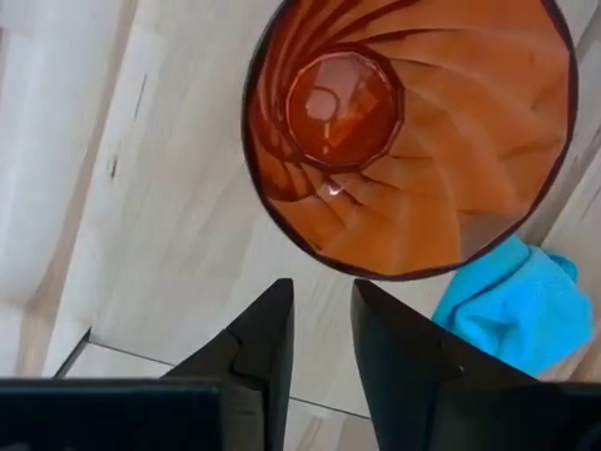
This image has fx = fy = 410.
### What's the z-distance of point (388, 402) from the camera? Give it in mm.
78 millimeters

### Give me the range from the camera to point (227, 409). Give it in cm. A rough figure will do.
4 centimeters

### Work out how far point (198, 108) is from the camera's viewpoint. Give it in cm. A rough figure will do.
21 centimeters

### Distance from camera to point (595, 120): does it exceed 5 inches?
yes

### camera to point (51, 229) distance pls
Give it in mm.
267 millimeters

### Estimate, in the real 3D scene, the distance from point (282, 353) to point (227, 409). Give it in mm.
35 millimeters

